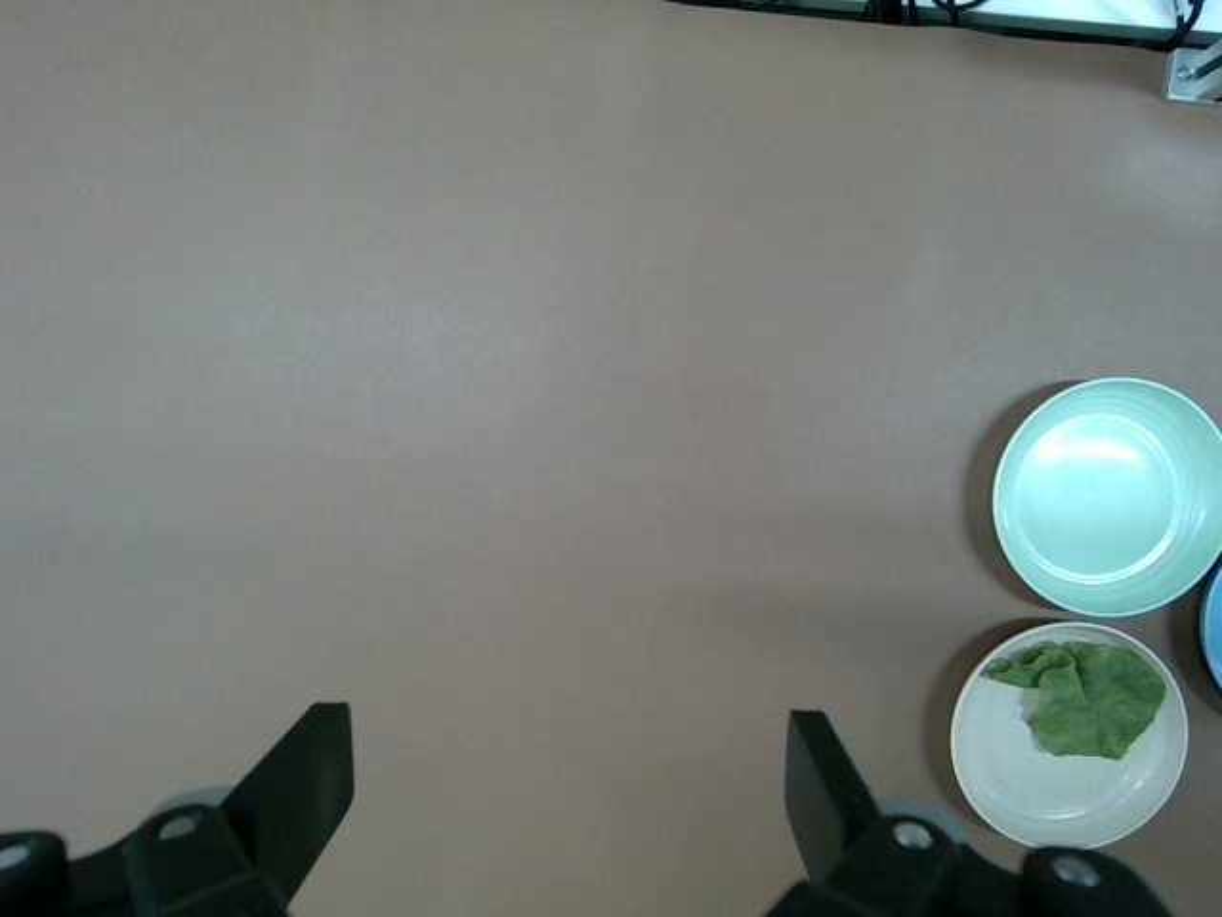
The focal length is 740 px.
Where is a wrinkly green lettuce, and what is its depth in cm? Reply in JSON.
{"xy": [1100, 692], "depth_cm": 62.0}
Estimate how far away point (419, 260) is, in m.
0.624
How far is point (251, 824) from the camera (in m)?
0.113
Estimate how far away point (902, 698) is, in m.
0.640
